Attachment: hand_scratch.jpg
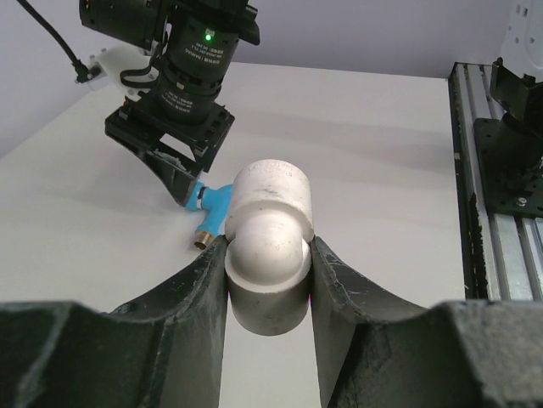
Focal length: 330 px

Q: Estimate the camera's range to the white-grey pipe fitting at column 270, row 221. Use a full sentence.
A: The white-grey pipe fitting at column 270, row 221 has a depth from the camera of 12.0 cm.
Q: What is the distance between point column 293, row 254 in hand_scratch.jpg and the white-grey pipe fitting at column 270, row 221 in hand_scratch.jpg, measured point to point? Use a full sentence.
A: Point column 293, row 254 in hand_scratch.jpg and the white-grey pipe fitting at column 270, row 221 in hand_scratch.jpg sit about 1.5 cm from each other.
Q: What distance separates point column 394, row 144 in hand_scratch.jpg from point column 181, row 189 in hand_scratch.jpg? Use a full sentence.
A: The estimated distance from point column 181, row 189 in hand_scratch.jpg to point column 394, row 144 in hand_scratch.jpg is 32.7 cm.
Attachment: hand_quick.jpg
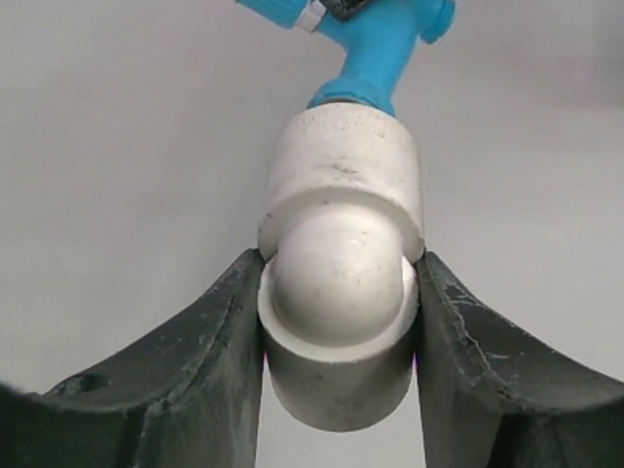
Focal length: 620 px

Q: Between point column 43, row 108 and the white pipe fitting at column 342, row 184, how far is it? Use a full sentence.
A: The straight-line distance between the white pipe fitting at column 342, row 184 and point column 43, row 108 is 51.5 cm.
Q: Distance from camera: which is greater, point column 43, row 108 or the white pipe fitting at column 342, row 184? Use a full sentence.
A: Of point column 43, row 108 and the white pipe fitting at column 342, row 184, the more remote from the camera is point column 43, row 108.
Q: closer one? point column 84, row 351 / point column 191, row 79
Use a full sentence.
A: In this photo, of point column 84, row 351 and point column 191, row 79, the one closer to the camera is point column 84, row 351.
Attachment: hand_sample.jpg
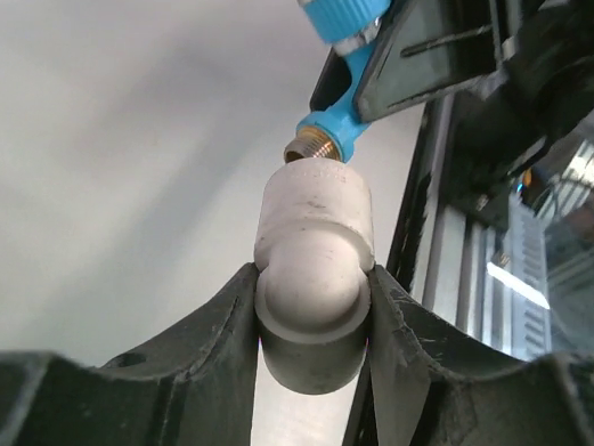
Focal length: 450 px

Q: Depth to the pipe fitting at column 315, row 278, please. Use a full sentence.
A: Along the camera's viewing axis, the pipe fitting at column 315, row 278 is 11.5 cm out.
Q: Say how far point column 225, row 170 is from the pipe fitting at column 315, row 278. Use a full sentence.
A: The Euclidean distance from point column 225, row 170 to the pipe fitting at column 315, row 278 measures 19.9 cm.
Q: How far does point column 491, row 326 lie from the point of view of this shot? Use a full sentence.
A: Point column 491, row 326 appears at a camera distance of 31.9 cm.
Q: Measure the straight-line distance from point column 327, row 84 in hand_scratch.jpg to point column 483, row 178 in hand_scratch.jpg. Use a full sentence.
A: Going straight from point column 327, row 84 in hand_scratch.jpg to point column 483, row 178 in hand_scratch.jpg covers 33.7 cm.
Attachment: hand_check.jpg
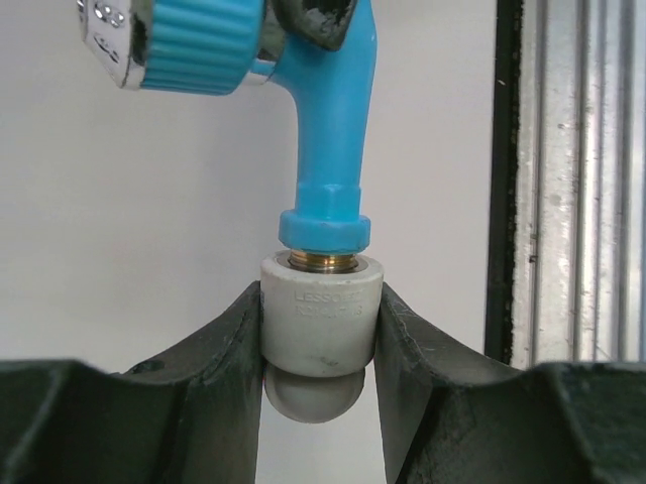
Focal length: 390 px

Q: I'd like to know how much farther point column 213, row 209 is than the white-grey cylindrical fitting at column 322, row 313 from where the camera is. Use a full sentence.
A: Point column 213, row 209 sits deeper in the scene than the white-grey cylindrical fitting at column 322, row 313, by 31.9 cm.
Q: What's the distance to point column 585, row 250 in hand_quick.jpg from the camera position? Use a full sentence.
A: From the lens, point column 585, row 250 in hand_quick.jpg is about 37.2 cm away.
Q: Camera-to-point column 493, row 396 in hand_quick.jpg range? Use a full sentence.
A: Point column 493, row 396 in hand_quick.jpg has a depth from the camera of 6.8 cm.
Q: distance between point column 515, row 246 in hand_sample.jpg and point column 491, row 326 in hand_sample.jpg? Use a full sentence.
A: The Euclidean distance from point column 515, row 246 in hand_sample.jpg to point column 491, row 326 in hand_sample.jpg measures 9.9 cm.
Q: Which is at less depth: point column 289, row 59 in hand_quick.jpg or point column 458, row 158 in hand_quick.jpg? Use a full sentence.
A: Point column 289, row 59 in hand_quick.jpg and point column 458, row 158 in hand_quick.jpg differ in depth, and the closer of them is point column 458, row 158 in hand_quick.jpg.
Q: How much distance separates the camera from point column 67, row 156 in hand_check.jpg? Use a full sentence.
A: The image puts point column 67, row 156 in hand_check.jpg at a depth of 50.2 cm.
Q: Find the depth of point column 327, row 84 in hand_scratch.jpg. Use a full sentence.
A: The depth of point column 327, row 84 in hand_scratch.jpg is 64.2 cm.
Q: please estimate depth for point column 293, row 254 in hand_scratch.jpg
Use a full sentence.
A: The distance between the lens and point column 293, row 254 in hand_scratch.jpg is 11.6 cm.
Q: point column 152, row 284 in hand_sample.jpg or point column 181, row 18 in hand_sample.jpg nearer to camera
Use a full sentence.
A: Depth-wise, of point column 152, row 284 in hand_sample.jpg and point column 181, row 18 in hand_sample.jpg, the nearer is point column 152, row 284 in hand_sample.jpg.
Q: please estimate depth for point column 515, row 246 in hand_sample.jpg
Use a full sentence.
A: The camera sees point column 515, row 246 in hand_sample.jpg at a depth of 38.4 cm.
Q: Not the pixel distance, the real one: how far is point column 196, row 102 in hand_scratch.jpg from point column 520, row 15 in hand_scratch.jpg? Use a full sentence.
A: The actual distance between point column 196, row 102 in hand_scratch.jpg and point column 520, row 15 in hand_scratch.jpg is close to 32.6 cm.
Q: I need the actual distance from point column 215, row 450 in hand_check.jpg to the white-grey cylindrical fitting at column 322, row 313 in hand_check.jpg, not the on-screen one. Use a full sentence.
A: Going straight from point column 215, row 450 in hand_check.jpg to the white-grey cylindrical fitting at column 322, row 313 in hand_check.jpg covers 4.2 cm.
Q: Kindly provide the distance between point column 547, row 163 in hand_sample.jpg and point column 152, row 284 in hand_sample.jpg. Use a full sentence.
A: Between point column 547, row 163 in hand_sample.jpg and point column 152, row 284 in hand_sample.jpg, the distance is 46.5 cm.
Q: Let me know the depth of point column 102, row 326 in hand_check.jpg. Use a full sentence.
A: The distance between the lens and point column 102, row 326 in hand_check.jpg is 46.9 cm.
